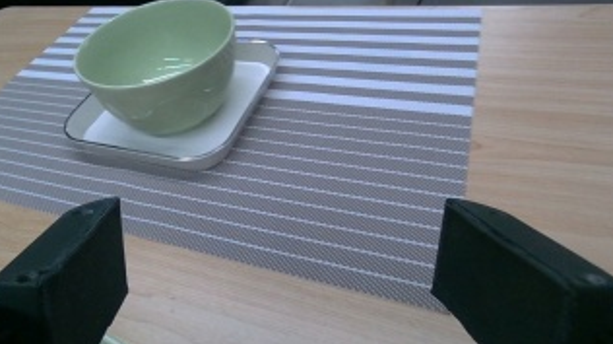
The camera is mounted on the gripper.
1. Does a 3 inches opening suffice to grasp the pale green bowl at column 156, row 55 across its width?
no
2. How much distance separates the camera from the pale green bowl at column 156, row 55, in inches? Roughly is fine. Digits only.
14
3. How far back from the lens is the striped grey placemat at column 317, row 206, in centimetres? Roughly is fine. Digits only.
27
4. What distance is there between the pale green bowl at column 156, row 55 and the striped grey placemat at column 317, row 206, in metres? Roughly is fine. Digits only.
0.20
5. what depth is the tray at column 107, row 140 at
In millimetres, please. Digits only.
345
